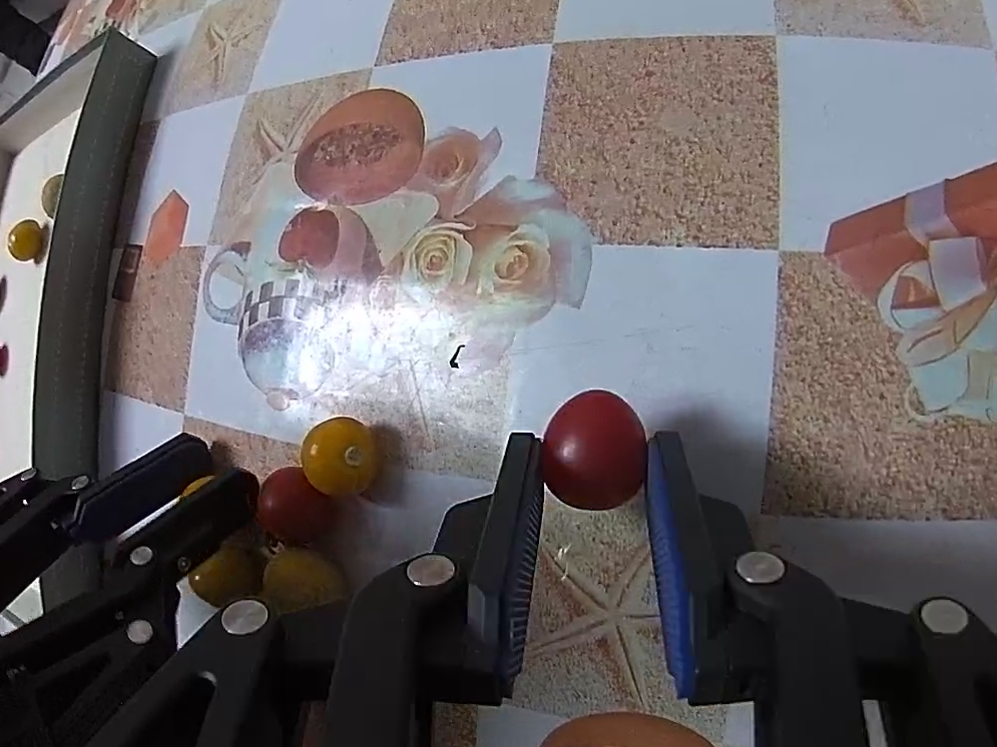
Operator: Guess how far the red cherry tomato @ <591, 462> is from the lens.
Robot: 115 mm
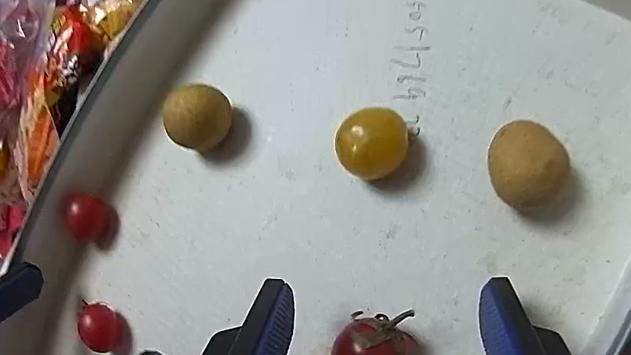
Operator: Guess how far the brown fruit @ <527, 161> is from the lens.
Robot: 120 mm
